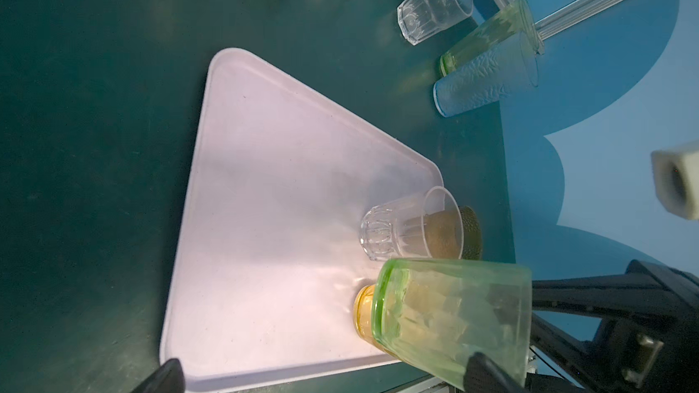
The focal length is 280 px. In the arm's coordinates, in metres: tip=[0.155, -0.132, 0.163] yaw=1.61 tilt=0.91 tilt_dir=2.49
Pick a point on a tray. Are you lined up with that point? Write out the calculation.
Tray: at (294, 165)
Spot straight below the gripper: (193, 312)
Offset right in the image ≈ 0.086 m
Offset up in the image ≈ 0.122 m
Image right, in the arm's axes = (cos(yaw), sin(yaw)) = (cos(1.61), sin(1.61)) = (-0.039, 0.999)
Image up, in the arm's axes = (-sin(yaw), cos(yaw)) = (-0.999, -0.039)
Move = offset right × image right + offset up × image up = 0.086 × (-0.039, 0.999) + 0.122 × (-0.999, -0.039) = (-0.125, 0.081) m
Target = tip + move = (0.155, -0.132) + (-0.125, 0.081) = (0.030, -0.051) m
Distance to move = √((-0.125)² + 0.081²) = 0.149 m
Lined up (within 0.02 m)? 0.149 ≥ 0.02, so no
